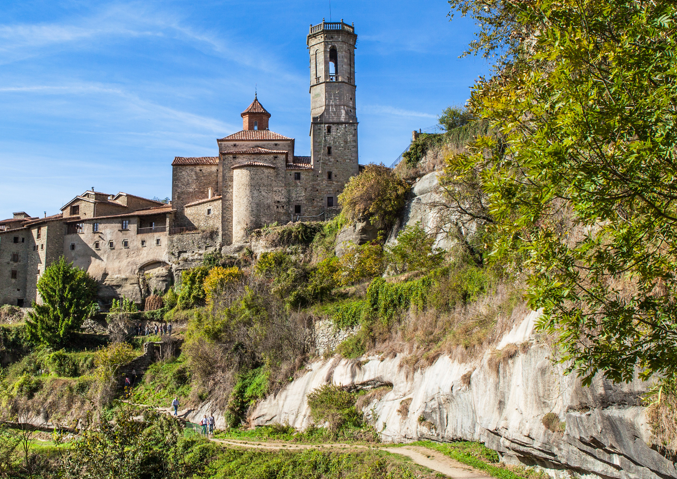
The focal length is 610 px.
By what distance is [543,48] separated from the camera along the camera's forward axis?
759 cm

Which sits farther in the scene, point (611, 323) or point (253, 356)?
point (253, 356)

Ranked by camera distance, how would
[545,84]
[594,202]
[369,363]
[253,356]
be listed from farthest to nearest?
[253,356], [369,363], [545,84], [594,202]

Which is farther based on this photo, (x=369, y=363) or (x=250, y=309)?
(x=250, y=309)

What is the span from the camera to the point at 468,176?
1340 centimetres

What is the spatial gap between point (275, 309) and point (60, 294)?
1707 cm

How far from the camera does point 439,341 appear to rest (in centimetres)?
2001

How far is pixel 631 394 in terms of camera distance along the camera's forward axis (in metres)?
9.62

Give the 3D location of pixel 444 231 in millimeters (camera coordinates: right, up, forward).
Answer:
(4058, 324, 23777)

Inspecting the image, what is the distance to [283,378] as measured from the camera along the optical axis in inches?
1043

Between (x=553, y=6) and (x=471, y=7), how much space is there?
653 centimetres

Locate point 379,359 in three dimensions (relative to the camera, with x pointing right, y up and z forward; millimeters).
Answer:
(1458, -4370, 22713)

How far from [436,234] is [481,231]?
27.7 ft

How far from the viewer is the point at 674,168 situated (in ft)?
18.7

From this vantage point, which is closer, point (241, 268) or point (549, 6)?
point (549, 6)

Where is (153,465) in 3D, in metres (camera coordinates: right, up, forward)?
(-3.73, -4.53, 12.32)

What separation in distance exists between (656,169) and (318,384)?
19.9 metres

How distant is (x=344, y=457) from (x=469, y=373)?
4.65 metres

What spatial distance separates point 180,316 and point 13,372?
10.3m

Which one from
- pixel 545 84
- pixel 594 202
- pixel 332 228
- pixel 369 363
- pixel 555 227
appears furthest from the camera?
pixel 332 228

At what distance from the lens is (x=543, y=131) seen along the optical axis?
6.15 m

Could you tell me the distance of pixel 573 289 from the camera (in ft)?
24.1

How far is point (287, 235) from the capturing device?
40937 millimetres
